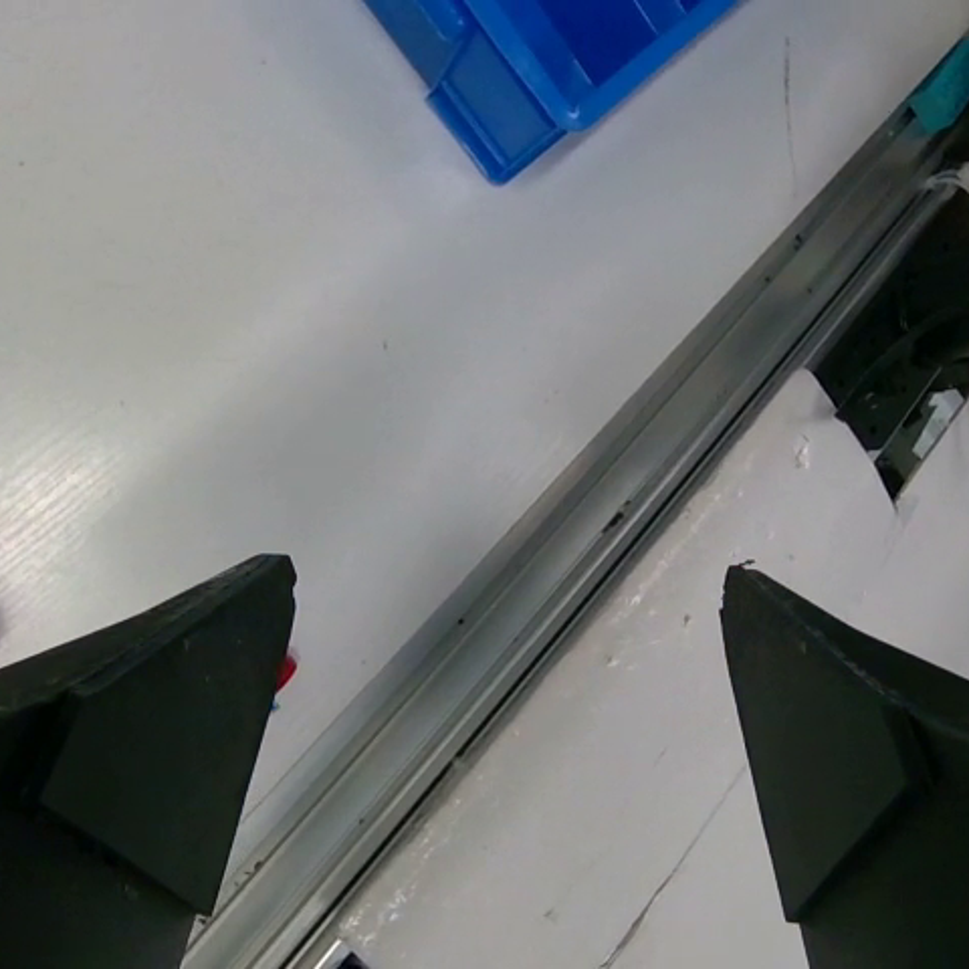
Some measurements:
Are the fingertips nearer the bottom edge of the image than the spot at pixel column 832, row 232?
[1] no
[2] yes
[2] yes
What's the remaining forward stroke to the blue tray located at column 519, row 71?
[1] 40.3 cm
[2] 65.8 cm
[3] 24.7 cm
[3] 24.7 cm
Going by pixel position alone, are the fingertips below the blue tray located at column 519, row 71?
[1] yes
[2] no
[1] yes
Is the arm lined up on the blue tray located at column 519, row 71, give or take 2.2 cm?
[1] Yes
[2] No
[1] Yes
